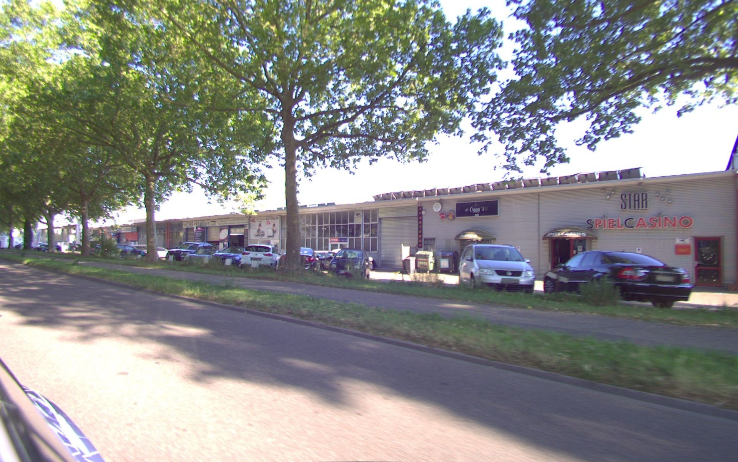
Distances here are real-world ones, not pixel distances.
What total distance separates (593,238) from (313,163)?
50.6ft

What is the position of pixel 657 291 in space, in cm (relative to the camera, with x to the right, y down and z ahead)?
(681, 139, 890)

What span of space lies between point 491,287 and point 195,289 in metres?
9.06

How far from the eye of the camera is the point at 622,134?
11.1 m

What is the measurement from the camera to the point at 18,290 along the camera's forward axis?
45.1ft

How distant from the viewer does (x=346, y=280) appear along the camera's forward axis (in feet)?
45.3

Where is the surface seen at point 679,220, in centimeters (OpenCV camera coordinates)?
(1537, -41, 1863)

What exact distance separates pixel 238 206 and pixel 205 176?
3.59 metres

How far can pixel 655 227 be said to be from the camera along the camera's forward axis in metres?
19.1

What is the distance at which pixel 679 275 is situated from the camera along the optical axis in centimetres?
885

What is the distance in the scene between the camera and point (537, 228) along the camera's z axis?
22931mm

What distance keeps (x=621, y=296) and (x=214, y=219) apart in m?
45.8

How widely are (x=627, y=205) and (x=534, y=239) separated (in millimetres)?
4934

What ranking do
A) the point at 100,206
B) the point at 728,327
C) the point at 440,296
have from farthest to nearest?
the point at 100,206 > the point at 440,296 > the point at 728,327

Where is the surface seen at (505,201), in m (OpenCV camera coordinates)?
(9.00, -1.71, 24.24)

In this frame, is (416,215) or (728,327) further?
(416,215)

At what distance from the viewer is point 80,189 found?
3499 centimetres

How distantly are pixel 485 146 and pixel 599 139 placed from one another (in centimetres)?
326

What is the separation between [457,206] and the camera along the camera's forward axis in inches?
1030

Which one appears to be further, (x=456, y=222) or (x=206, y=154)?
(x=206, y=154)

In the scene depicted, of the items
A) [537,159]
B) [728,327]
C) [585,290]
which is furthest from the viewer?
[537,159]

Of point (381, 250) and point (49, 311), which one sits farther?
point (381, 250)

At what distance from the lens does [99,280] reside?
16.7 metres
